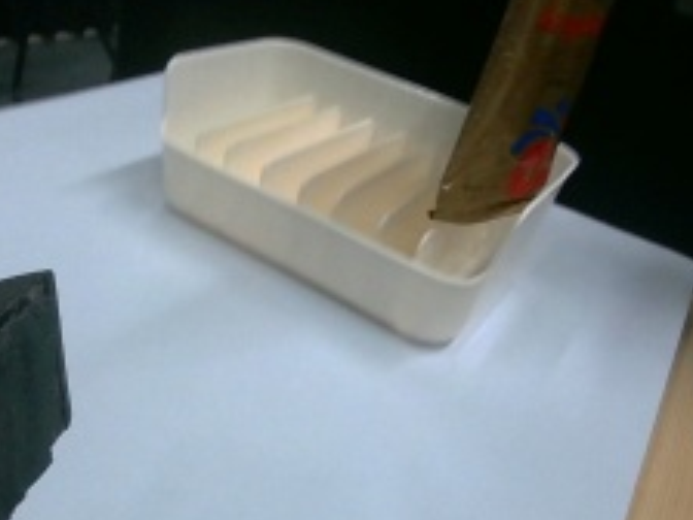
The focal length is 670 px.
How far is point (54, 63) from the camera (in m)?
2.294
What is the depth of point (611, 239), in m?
0.540
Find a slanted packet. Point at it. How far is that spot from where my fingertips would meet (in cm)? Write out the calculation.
Where the fingertips would meet: pixel (382, 323), depth ≈ 11.4 cm
Slanted packet: pixel (496, 174), depth ≈ 34.4 cm
Forward = object depth - fingertip depth = 34.4 - 11.4 = 23.0 cm
Right of the fingertips ≈ 7.8 cm
Down from the fingertips ≈ -6.1 cm
Straight-line distance = √(forward² + right² + down²) = √(23.0² + 7.8² + (-6.1)²) = 25.0 cm
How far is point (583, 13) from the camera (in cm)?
31.3
